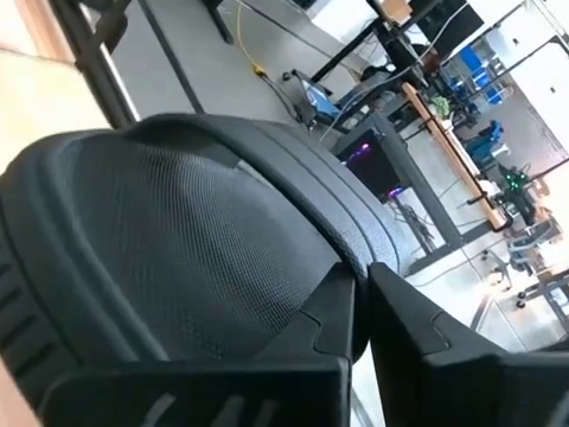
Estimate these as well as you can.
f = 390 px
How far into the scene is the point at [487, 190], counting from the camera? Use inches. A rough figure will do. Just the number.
107
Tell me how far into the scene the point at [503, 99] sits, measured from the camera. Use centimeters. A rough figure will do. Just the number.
347
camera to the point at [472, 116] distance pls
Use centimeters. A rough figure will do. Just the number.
339
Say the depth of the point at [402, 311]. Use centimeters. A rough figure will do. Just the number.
7
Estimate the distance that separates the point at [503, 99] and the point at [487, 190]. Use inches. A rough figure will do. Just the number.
53
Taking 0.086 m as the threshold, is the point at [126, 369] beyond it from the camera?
no
